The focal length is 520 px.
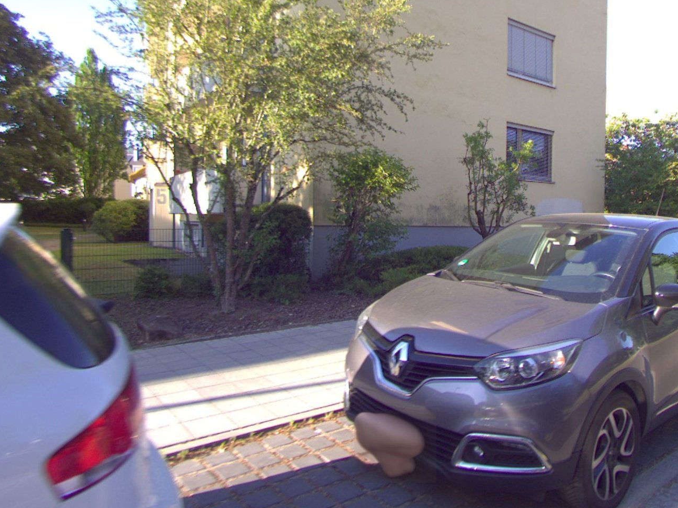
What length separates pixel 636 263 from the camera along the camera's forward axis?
3.06 metres

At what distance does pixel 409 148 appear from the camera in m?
11.8

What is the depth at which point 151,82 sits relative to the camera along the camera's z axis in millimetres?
6071

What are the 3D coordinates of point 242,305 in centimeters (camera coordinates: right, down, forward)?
(-132, 68, 757)

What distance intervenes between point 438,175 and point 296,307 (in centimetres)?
620

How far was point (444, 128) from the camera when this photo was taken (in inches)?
488

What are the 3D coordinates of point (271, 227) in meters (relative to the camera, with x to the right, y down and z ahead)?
(-0.90, -0.35, 7.20)

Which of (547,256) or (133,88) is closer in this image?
(547,256)

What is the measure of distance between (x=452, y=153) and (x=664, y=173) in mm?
8111

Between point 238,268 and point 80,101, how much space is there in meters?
2.97

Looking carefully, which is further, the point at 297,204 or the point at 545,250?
the point at 297,204

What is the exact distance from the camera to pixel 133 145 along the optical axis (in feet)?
22.7

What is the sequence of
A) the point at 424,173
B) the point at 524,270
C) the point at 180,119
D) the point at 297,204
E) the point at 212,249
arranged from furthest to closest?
1. the point at 424,173
2. the point at 297,204
3. the point at 212,249
4. the point at 180,119
5. the point at 524,270

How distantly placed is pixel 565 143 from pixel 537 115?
4.94ft

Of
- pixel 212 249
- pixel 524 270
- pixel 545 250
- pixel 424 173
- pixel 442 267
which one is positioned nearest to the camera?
pixel 524 270

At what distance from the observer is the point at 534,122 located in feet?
46.6

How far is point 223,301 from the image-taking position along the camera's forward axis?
24.4 ft

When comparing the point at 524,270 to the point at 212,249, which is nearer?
the point at 524,270

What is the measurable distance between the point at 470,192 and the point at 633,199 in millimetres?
6998

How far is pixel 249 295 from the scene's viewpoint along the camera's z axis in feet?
27.5

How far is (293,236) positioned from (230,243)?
2.14 meters

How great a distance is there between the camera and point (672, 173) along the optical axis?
1393cm

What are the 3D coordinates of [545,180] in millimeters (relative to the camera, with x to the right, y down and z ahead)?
(6028, -2067, 14607)
